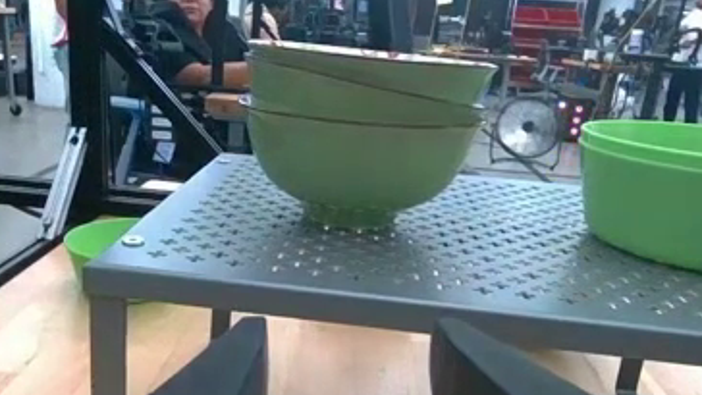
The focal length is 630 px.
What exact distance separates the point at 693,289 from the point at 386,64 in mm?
159

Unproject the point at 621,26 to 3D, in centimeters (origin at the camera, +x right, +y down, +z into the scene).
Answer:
(138.7, -87.8, 348.9)

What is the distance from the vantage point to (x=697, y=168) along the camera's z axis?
0.948 ft

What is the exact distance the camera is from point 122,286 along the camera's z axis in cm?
22.8

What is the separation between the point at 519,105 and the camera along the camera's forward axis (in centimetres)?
351.3

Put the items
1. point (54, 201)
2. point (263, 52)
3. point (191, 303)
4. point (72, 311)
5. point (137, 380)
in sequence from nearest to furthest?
point (191, 303)
point (263, 52)
point (137, 380)
point (72, 311)
point (54, 201)

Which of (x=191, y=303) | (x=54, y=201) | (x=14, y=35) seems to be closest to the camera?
(x=191, y=303)

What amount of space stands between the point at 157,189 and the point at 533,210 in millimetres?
616

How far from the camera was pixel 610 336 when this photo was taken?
229 mm

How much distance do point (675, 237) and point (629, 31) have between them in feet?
11.495

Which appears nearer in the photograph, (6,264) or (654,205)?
(654,205)

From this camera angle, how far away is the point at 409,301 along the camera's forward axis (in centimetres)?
22.9

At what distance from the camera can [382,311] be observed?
22.9 cm

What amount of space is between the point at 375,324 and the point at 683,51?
12.696 feet

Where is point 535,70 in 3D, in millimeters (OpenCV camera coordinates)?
(955, -661, 3492)

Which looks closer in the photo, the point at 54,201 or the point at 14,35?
the point at 54,201

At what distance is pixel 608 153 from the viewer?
317mm

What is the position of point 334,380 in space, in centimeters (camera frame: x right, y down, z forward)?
(-1.3, 14.2, 47.8)

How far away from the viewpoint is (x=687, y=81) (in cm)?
362.2

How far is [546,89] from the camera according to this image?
3.494m

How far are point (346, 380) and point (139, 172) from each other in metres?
0.577

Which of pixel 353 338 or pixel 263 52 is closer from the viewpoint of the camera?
pixel 263 52

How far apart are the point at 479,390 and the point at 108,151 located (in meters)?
0.805
